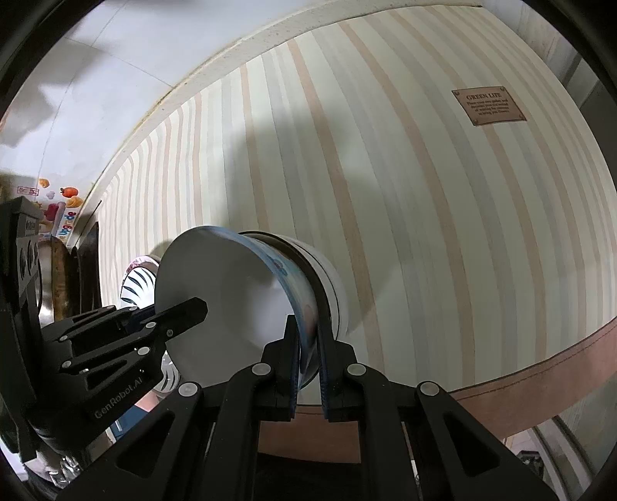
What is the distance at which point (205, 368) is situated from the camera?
0.141 metres

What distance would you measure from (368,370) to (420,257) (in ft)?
0.419

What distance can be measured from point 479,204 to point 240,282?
200 mm

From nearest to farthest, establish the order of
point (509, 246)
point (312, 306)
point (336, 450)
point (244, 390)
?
point (244, 390), point (312, 306), point (509, 246), point (336, 450)

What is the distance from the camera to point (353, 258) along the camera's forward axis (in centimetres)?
19.8

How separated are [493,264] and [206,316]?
0.226 m

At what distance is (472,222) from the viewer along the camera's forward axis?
0.520 feet

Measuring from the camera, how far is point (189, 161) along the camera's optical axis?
0.283 m

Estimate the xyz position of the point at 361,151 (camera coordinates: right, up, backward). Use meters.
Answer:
(0.048, 0.100, -0.195)

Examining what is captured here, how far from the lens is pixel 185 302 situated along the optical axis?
137 millimetres

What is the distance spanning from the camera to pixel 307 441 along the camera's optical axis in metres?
0.209

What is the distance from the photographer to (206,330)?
0.502 ft

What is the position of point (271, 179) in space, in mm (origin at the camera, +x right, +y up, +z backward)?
(-37, 84, -230)

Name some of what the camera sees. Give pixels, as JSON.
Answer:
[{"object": "white bowl", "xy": [328, 278]}]

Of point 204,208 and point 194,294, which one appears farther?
point 204,208

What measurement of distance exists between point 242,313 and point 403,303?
0.412ft

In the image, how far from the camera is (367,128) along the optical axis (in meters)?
0.192

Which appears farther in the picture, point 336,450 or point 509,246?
point 336,450
